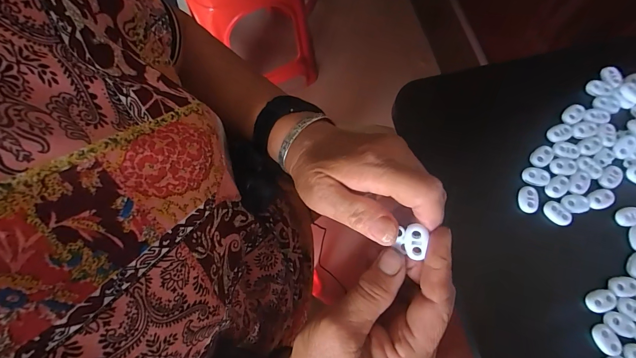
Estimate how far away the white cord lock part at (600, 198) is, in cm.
27.8
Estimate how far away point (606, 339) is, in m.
0.246
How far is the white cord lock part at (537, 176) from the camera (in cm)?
28.4
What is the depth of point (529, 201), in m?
0.277
